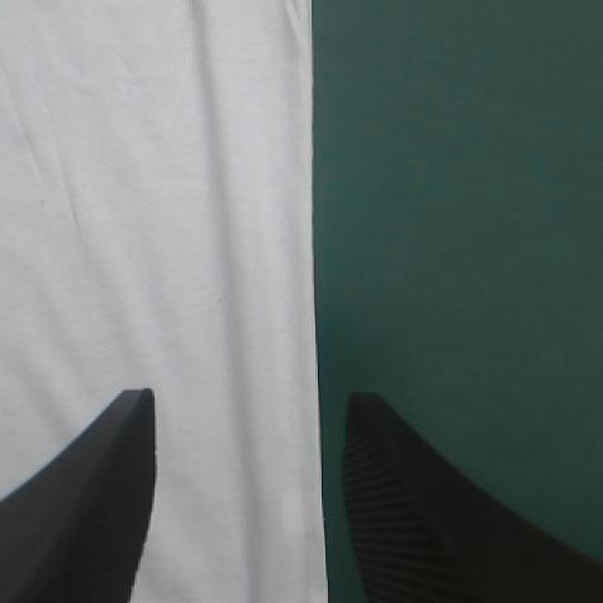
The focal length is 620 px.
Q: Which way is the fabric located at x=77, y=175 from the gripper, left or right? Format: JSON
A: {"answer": "left"}
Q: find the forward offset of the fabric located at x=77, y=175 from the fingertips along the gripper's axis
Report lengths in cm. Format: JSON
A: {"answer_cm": 22.7}
